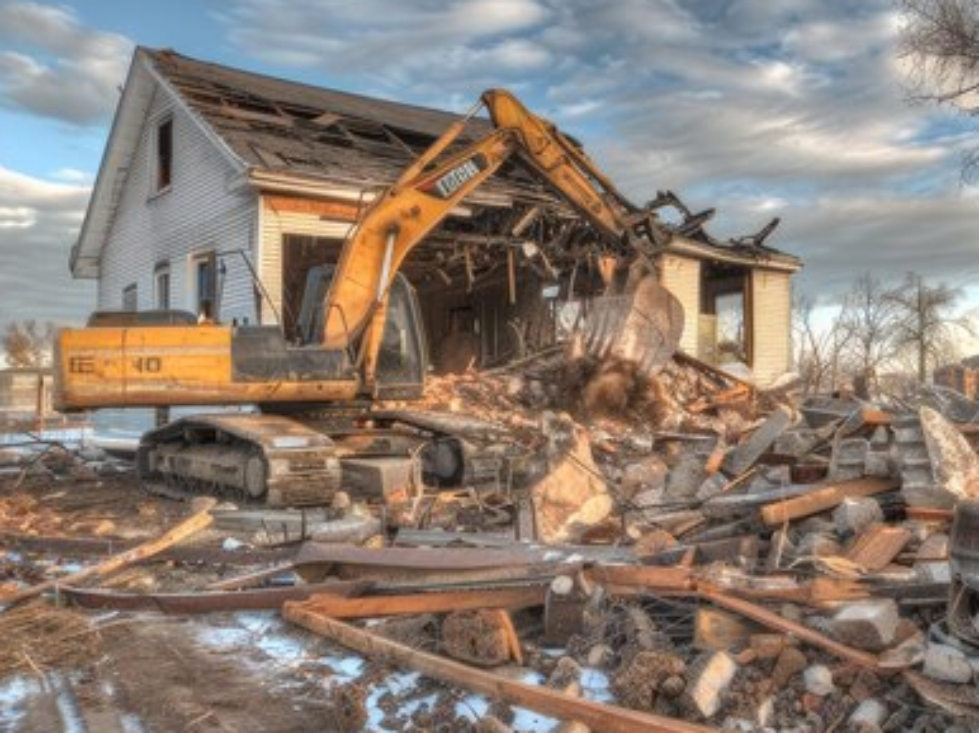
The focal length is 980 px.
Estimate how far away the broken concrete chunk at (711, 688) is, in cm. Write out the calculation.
Edge pixels: (726, 651), (694, 716)
Actual size: about 30.5 cm
Apparent size = sqrt((726 - 694)^2 + (716 - 651)^2) = 72 px
Distance from the camera = focal length * actual size / apparent size = 980 * 30.5 / 72 = 415.1 cm
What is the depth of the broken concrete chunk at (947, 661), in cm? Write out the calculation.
Edge pixels: (922, 664), (972, 664)
Actual size: about 20.0 cm
Apparent size = 972 - 922 = 50 px
Distance from the camera = focal length * actual size / apparent size = 980 * 20.0 / 50 = 392.0 cm
